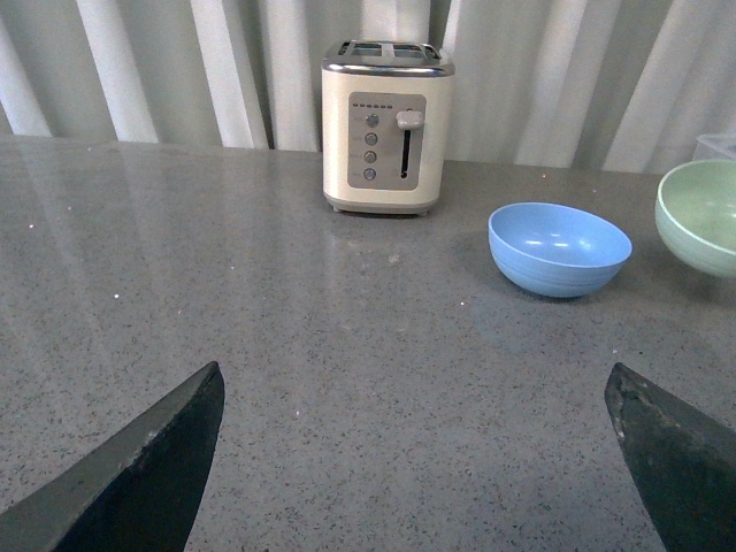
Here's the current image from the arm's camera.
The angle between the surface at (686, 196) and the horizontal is 73 deg.
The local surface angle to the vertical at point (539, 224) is 21 deg.
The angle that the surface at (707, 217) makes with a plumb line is 29 deg.
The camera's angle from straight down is 58 deg.
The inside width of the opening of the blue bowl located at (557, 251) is 13.0 cm.
